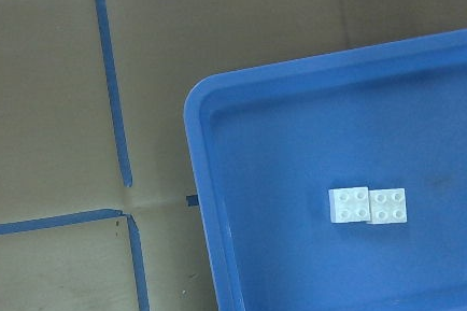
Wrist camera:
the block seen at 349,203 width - 4 cm.
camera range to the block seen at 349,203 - 47 cm.
